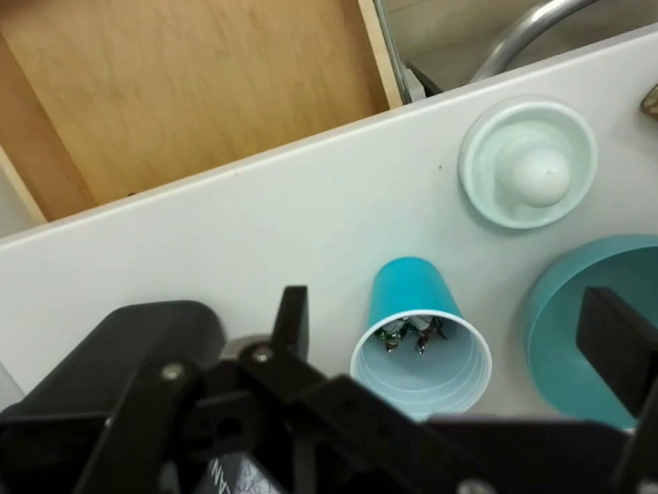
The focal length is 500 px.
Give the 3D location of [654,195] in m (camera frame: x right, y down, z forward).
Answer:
(0.266, -0.042, 0.400)

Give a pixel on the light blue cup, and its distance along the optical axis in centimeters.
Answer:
[414, 289], 37.0 centimeters

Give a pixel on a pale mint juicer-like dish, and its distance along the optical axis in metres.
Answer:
[530, 165], 0.362 metres

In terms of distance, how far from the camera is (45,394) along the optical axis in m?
0.34

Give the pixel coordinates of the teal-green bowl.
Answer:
(553, 292)

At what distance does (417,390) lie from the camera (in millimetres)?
409

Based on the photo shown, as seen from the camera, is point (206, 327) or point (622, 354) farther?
point (206, 327)

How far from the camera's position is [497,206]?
0.40m

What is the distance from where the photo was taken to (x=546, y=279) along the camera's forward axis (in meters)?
0.41

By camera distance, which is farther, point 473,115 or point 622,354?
point 473,115

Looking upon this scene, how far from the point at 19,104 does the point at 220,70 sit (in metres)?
0.21

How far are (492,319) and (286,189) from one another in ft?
0.73

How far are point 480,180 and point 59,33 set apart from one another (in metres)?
0.45

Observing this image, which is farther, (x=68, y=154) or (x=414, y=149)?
(x=68, y=154)

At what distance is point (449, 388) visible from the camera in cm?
39.7

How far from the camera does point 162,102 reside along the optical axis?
557mm

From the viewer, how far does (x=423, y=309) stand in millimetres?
337

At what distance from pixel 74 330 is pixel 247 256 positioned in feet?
0.64

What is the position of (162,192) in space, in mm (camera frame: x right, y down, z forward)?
(-142, -47, 436)

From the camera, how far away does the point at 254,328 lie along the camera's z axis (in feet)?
1.58
